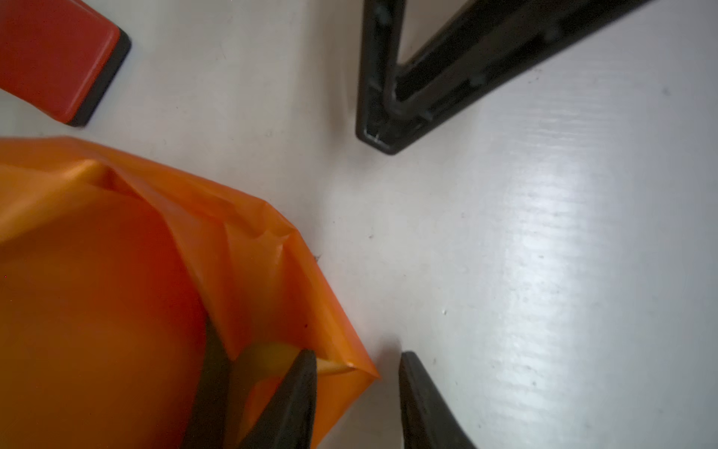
Is it the spot at (523, 332) or the spot at (284, 411) that's farther from the camera?
The spot at (523, 332)
Guess how far the spot at (640, 393) is from the lens. I need it in centimetres.
Around 8.6 cm
Is the spot at (90, 29) further away from the camera than the spot at (490, 141)? Yes or no?
Yes
Where along the depth axis is the spot at (140, 80), counting from the camera? I need it in centimetres.
Around 14.7 cm
